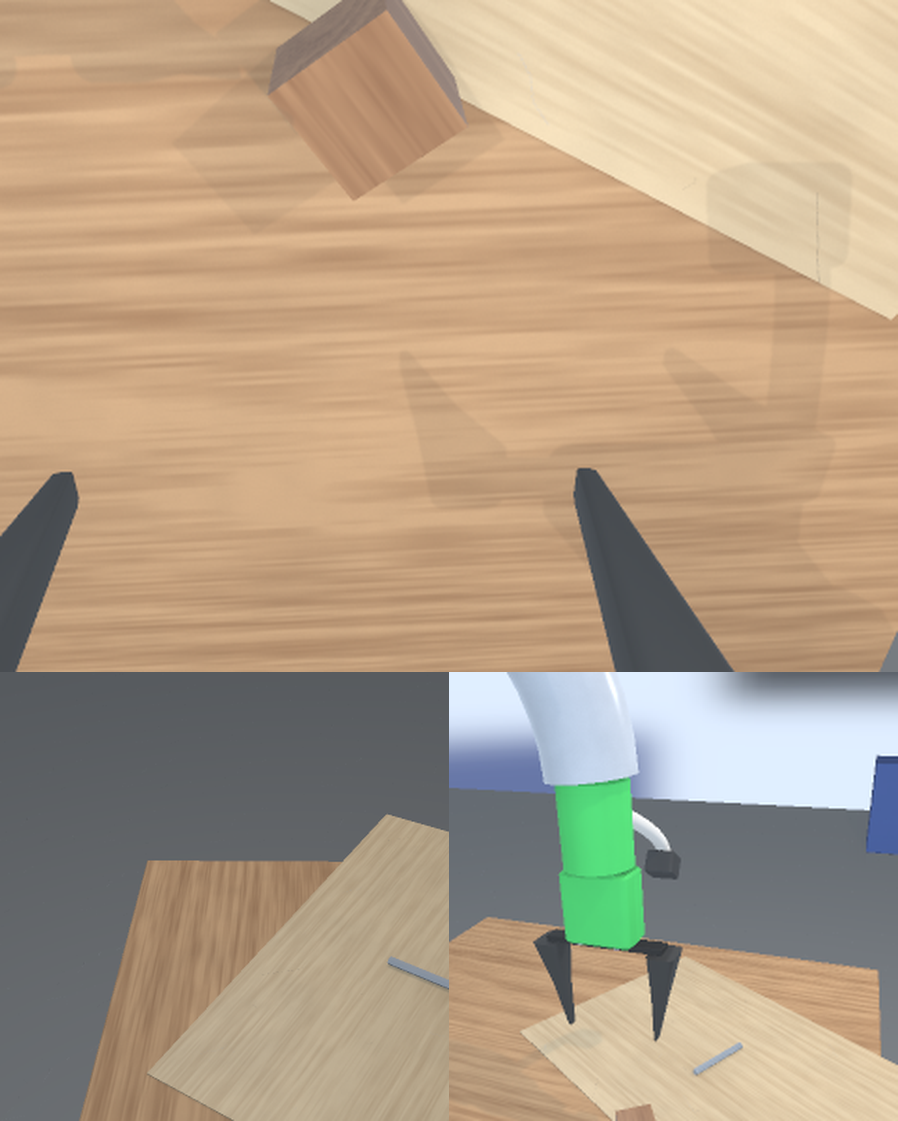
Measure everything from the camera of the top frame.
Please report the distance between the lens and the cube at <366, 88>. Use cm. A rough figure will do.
24 cm
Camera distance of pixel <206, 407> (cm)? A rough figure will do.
34 cm
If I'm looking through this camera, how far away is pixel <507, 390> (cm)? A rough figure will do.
35 cm
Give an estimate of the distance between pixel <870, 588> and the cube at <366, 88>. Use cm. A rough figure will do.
35 cm
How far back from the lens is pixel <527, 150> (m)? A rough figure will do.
0.29 m
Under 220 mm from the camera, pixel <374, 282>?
No
